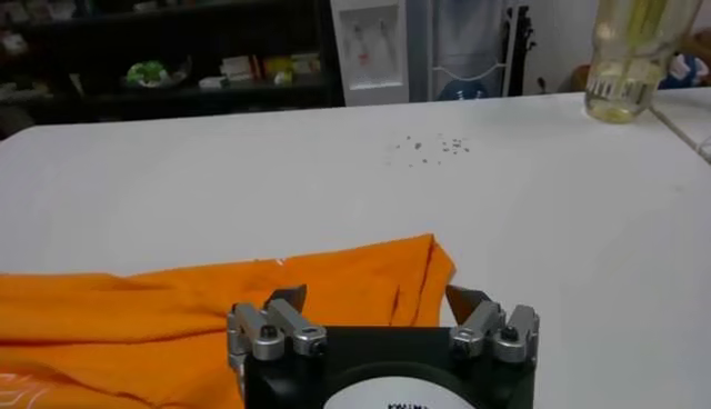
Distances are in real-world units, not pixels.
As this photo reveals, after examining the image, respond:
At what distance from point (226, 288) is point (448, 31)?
1828mm

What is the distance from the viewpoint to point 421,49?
6.054ft

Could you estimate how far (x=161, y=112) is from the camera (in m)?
2.19

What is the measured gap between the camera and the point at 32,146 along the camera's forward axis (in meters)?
0.72

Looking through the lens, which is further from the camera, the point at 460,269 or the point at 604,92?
the point at 604,92

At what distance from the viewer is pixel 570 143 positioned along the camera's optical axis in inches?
19.24

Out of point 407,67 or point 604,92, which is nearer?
point 604,92

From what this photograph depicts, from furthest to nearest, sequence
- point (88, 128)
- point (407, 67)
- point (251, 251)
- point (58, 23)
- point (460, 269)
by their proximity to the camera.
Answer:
point (58, 23), point (407, 67), point (88, 128), point (251, 251), point (460, 269)

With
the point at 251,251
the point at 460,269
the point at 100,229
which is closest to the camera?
the point at 460,269

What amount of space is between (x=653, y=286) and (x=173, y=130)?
0.74 m

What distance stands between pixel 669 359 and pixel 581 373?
0.211 feet

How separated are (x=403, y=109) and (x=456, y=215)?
0.947 ft

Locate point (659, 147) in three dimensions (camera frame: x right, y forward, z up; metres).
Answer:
(0.380, 0.456, 0.074)

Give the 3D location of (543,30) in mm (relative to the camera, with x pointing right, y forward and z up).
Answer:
(890, 1742, 846)

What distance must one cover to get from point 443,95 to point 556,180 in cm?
145.6

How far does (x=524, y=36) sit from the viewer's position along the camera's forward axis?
5.534 feet

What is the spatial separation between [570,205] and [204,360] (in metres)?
0.39

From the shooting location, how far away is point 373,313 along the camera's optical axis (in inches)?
12.43

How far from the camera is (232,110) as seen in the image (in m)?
2.12

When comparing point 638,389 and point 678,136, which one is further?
point 678,136

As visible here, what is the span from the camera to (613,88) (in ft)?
1.60

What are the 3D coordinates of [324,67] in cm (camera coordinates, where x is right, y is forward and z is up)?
(-17.1, 179.1, 68.4)

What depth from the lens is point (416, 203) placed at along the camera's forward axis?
431mm
